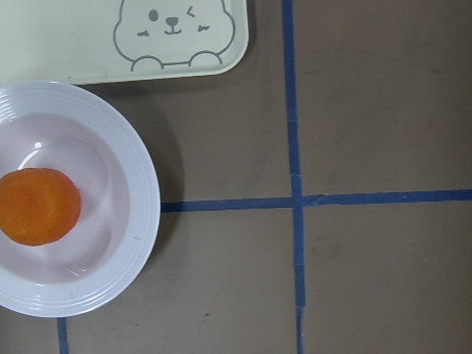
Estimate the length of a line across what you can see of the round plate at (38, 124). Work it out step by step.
True size ~ 22.2 cm
Opposite edges: (45, 82), (45, 316)
Size in the image = 316 - 82 = 234 px
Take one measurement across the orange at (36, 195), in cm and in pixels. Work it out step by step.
True size ~ 6.8 cm
Opposite edges: (36, 168), (36, 245)
Size in the image = 245 - 168 = 77 px
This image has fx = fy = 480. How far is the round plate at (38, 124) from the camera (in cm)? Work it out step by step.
Depth = focal length * true size / size in the image = 480 * 22.2 / 234 = 45.5 cm
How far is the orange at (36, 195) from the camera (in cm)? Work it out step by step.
Depth = focal length * true size / size in the image = 480 * 6.8 / 77 = 42.4 cm
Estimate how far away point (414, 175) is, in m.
0.444
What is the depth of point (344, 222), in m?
0.454
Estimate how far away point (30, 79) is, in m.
0.465
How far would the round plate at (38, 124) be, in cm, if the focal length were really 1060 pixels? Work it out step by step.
Depth = focal length * true size / size in the image = 1060 * 22.2 / 234 = 100.6 cm
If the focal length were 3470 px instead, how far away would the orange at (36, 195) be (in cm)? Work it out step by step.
Depth = focal length * true size / size in the image = 3470 * 6.8 / 77 = 306.4 cm
